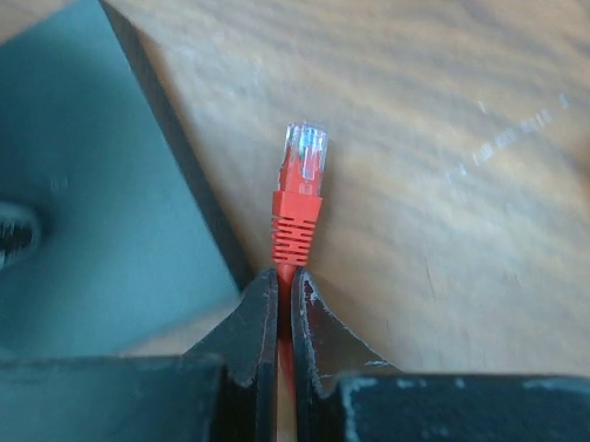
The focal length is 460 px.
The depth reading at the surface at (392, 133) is 15.2 cm.
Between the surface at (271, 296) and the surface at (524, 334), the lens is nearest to the surface at (271, 296).
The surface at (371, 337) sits 15.6 cm from the camera.
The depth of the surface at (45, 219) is 13.8 cm.
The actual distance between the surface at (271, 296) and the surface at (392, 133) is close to 6.9 cm.
